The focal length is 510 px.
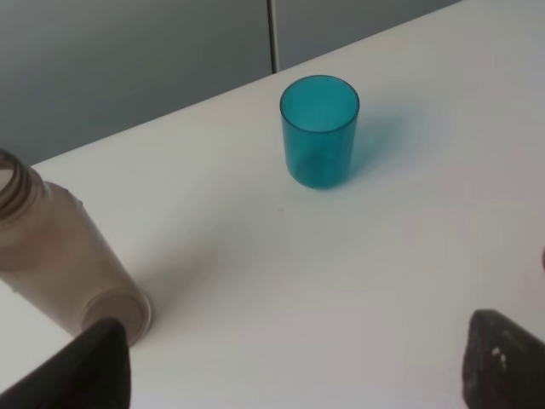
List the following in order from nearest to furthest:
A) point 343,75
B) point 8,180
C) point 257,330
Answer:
point 8,180 → point 257,330 → point 343,75

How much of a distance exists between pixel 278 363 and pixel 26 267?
0.213m

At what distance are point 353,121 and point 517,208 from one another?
0.185 meters

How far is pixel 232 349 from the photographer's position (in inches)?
16.80

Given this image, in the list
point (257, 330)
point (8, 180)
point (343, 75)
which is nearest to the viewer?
point (8, 180)

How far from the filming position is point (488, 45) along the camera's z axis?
24.38 inches

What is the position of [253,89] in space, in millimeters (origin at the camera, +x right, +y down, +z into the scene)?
(-27, -136, 593)

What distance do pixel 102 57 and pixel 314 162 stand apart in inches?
13.58

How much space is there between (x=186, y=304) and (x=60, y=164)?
0.217 metres

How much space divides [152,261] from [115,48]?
0.321 metres

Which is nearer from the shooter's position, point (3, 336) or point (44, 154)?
point (3, 336)

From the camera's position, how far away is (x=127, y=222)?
1.636 ft

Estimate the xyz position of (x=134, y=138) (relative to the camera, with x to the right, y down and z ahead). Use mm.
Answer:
(-153, -75, 558)

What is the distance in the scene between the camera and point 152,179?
526 mm

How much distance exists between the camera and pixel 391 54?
618 mm

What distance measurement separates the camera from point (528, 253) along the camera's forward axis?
0.467 meters

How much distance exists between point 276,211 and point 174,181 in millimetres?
110

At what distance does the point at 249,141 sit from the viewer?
550mm

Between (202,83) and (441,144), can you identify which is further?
(202,83)

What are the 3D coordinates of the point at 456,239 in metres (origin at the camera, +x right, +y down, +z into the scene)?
(0.164, 0.029, 0.477)

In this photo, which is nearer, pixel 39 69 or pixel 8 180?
pixel 8 180

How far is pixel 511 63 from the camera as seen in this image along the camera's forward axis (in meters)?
0.602

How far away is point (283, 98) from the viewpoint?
0.470 metres
